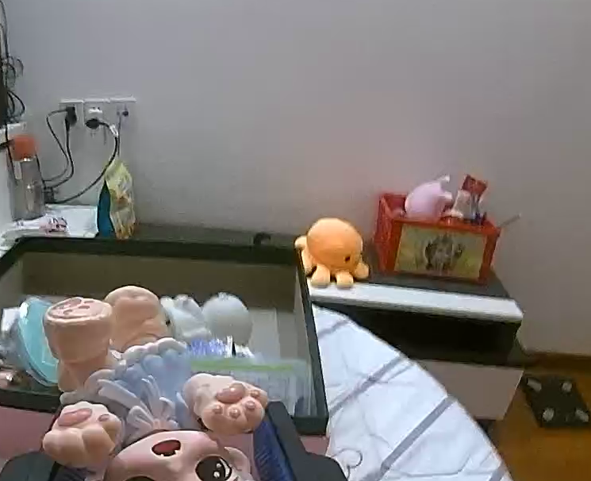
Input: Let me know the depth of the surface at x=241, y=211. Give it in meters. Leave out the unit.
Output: 1.48
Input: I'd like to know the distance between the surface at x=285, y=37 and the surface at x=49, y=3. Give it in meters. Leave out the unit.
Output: 0.71
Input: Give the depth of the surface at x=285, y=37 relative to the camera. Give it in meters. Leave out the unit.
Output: 1.29
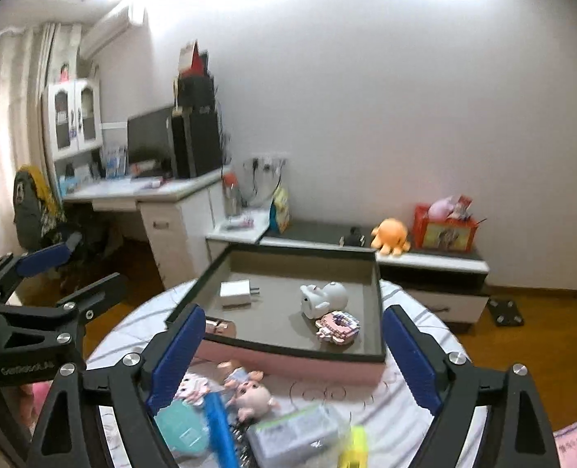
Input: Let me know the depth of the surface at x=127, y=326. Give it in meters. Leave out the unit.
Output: 0.34
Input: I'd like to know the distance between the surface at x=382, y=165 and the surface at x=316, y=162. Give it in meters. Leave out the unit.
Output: 0.36
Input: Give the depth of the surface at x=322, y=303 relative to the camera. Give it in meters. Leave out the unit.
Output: 0.34
